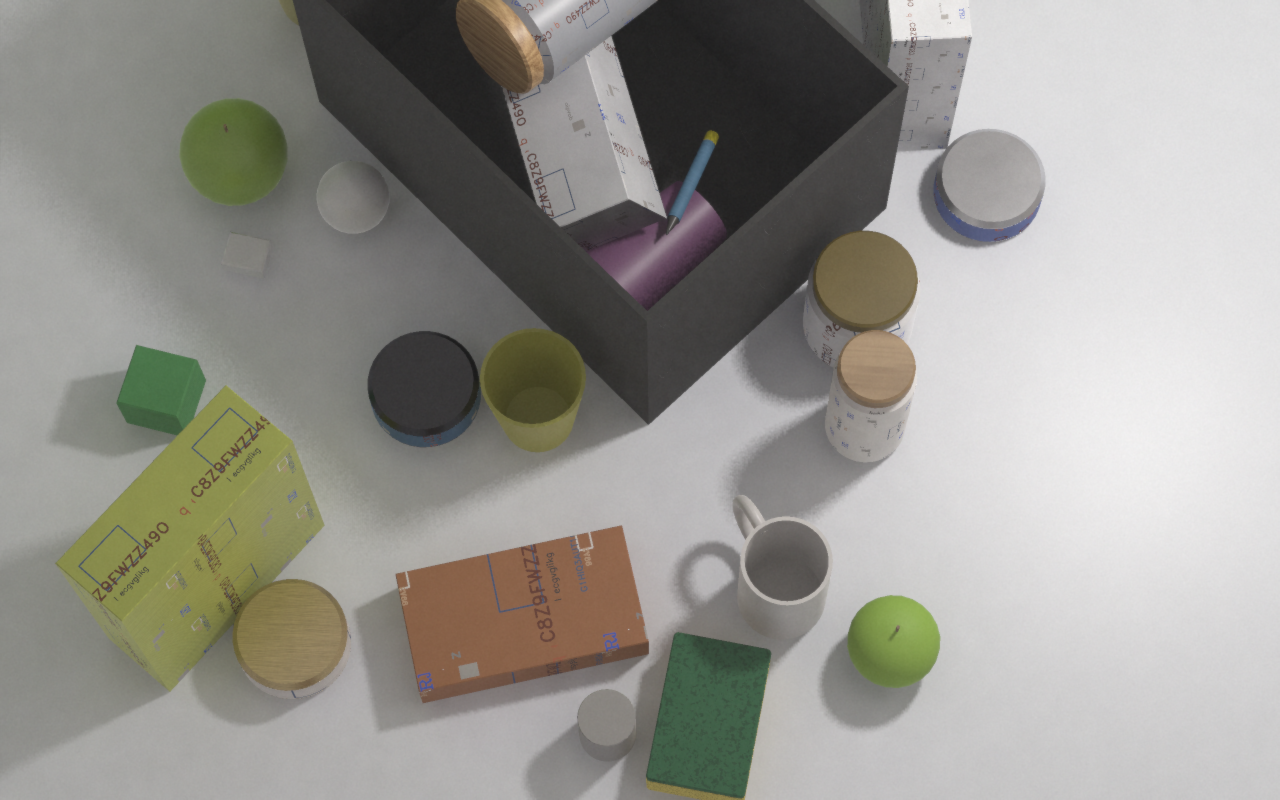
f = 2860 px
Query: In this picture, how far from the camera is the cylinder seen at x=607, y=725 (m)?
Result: 2.06 m
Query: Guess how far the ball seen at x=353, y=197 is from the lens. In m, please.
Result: 2.20 m
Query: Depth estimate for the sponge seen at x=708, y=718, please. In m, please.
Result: 2.08 m
